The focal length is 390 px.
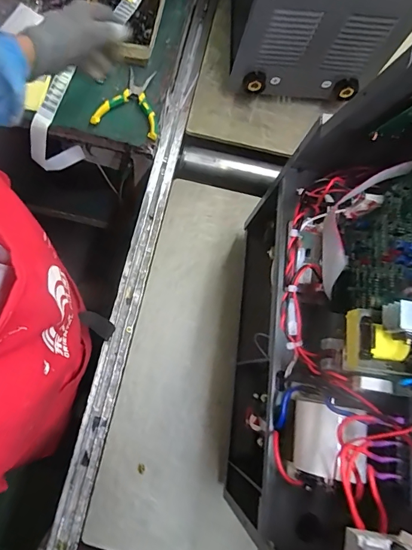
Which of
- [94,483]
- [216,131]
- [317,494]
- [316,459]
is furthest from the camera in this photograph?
[216,131]

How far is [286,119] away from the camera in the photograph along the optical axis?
2.589 ft

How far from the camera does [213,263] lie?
0.684 m

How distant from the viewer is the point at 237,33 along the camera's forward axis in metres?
0.781

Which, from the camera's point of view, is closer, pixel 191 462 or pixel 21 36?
pixel 21 36

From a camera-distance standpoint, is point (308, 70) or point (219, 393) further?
point (308, 70)

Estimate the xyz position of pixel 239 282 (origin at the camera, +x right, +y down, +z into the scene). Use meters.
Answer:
(0.050, 0.014, 0.685)

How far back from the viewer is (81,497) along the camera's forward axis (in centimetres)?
56.5

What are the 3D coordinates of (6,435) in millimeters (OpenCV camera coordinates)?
(-138, 111, 248)

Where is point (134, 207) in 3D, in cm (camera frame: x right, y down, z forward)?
(-22.1, -19.6, 113.1)

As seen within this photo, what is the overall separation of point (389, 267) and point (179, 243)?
14.91 inches

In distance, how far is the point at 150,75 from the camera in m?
0.744

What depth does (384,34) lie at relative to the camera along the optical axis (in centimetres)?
64.8

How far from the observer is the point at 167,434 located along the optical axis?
0.600m

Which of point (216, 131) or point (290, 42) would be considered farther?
point (216, 131)

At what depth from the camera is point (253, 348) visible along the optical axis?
58.8 centimetres

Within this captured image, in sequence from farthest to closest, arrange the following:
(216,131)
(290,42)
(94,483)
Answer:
(216,131), (290,42), (94,483)

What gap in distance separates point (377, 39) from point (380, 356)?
1.860 ft

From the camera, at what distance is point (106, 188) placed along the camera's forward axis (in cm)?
111.9

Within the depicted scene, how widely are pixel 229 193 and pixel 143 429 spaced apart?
434 millimetres

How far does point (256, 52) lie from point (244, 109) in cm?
12.0

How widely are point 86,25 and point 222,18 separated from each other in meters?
0.523

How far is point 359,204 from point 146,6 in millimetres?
663
